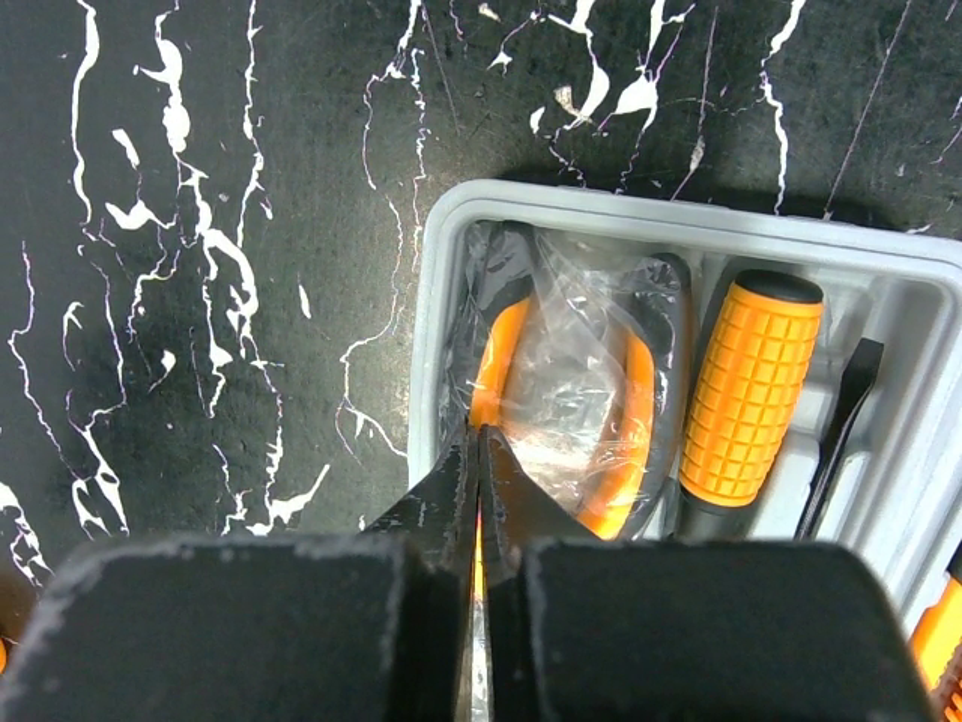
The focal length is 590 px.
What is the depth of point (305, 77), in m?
0.15
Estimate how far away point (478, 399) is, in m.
0.15
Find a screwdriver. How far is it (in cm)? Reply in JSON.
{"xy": [767, 330], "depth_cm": 12.4}
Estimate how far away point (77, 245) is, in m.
0.19
